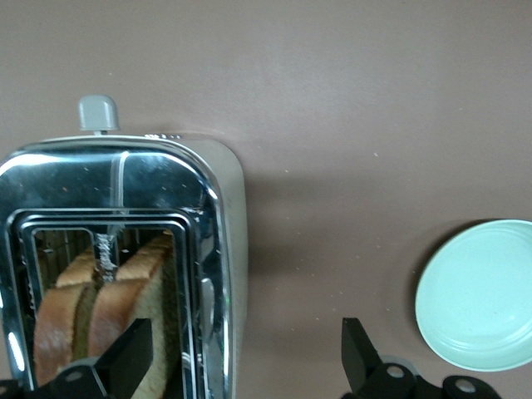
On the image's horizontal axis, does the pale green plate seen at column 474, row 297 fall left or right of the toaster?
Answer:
right
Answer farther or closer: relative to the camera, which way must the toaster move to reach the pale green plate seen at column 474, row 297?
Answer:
farther
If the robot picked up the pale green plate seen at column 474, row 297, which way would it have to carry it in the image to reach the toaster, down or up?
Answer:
up
